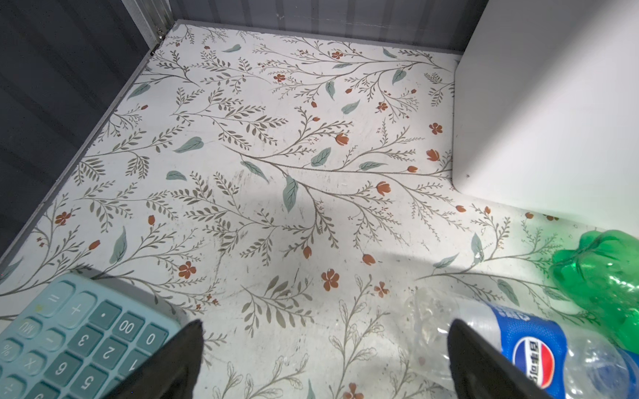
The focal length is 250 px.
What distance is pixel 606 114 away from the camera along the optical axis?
5.56 inches

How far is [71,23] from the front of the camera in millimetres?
306

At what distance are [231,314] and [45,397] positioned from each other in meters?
0.117

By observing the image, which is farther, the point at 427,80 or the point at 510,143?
the point at 427,80

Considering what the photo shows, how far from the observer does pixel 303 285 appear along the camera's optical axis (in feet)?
0.715

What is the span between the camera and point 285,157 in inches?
10.90

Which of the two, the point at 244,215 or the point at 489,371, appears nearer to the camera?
the point at 489,371

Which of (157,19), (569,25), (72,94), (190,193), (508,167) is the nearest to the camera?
(569,25)

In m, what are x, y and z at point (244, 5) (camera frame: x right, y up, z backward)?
(-0.121, 0.293, -0.394)

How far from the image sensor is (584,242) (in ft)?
0.660

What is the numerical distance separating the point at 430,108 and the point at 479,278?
19.7 cm

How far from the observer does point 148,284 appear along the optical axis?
0.715 feet

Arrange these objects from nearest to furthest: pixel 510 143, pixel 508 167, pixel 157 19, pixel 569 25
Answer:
pixel 569 25, pixel 510 143, pixel 508 167, pixel 157 19

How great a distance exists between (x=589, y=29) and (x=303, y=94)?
0.848ft

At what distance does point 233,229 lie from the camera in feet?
0.787

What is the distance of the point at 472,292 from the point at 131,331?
0.906 feet

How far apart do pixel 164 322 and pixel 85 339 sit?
2.03 inches

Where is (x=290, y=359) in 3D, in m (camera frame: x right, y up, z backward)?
(-0.022, -0.116, -0.195)

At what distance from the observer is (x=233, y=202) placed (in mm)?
252

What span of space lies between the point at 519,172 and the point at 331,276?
0.591 feet

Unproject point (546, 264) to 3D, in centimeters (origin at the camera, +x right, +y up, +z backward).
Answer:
(21.1, -5.6, -22.6)

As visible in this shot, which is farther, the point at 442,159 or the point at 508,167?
the point at 442,159

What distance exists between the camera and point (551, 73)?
0.139 m
